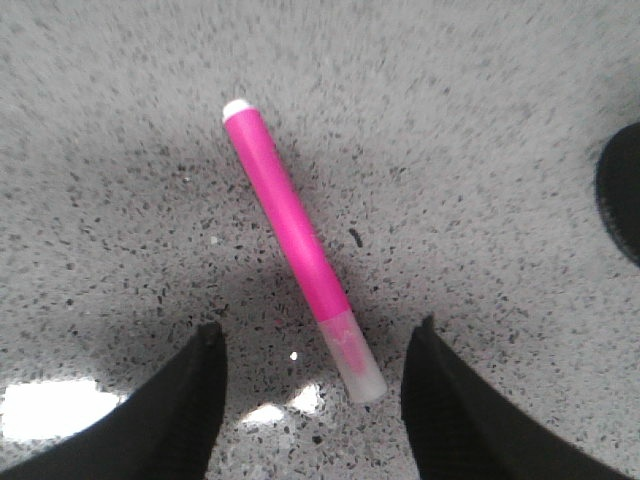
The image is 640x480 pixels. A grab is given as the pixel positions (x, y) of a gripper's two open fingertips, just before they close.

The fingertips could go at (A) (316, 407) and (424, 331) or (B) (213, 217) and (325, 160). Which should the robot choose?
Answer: B

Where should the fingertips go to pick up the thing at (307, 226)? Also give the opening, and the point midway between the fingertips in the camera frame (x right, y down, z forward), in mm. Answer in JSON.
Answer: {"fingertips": [[260, 269], [339, 231]], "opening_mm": 37, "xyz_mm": [-8, 13, 207]}

